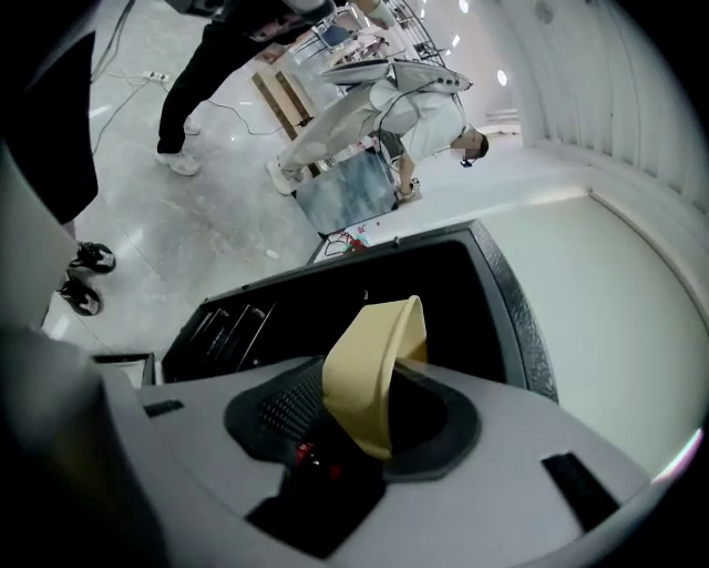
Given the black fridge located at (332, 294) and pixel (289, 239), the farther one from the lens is pixel (289, 239).
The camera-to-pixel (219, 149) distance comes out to 760 mm.
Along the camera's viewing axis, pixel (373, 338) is 107 mm out.
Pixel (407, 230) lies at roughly 1336 mm from the camera.
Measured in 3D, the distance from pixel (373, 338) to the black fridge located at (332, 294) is 187 mm.
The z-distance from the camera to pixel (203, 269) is 681 mm.
